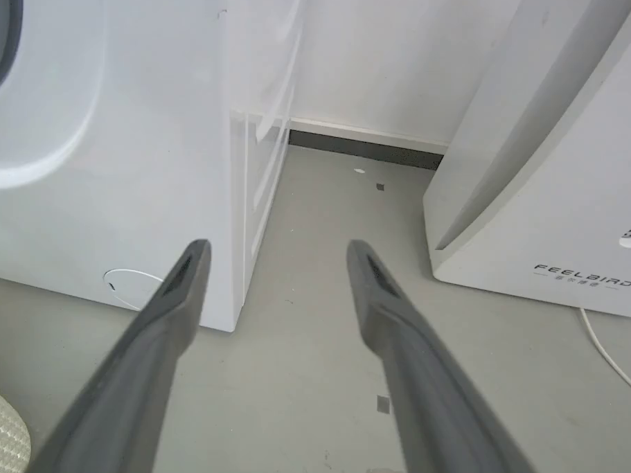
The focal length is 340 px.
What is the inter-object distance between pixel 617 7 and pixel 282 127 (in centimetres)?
43.9

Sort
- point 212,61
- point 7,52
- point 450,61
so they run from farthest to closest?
point 450,61 > point 7,52 > point 212,61

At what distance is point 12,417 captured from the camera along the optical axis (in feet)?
1.029

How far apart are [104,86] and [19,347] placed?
427 mm

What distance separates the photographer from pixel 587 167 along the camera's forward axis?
1.300 ft

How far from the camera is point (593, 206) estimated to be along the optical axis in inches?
17.10

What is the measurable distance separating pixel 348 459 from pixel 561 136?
16.99 inches

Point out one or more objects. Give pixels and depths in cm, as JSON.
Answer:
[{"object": "white appliance", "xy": [586, 191], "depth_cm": 41.9}]

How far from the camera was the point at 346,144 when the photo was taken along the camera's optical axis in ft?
2.697

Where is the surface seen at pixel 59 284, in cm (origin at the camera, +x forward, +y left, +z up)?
(43.1, 35.6, -6.7)

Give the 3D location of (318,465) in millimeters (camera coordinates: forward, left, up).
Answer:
(407, -3, -271)

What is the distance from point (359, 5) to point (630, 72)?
0.449 m

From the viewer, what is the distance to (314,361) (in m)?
0.490

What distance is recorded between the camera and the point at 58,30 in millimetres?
199

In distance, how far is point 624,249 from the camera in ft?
1.588

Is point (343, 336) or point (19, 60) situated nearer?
point (19, 60)

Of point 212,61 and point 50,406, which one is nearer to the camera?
point 212,61

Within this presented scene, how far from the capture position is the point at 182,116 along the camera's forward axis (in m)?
0.219
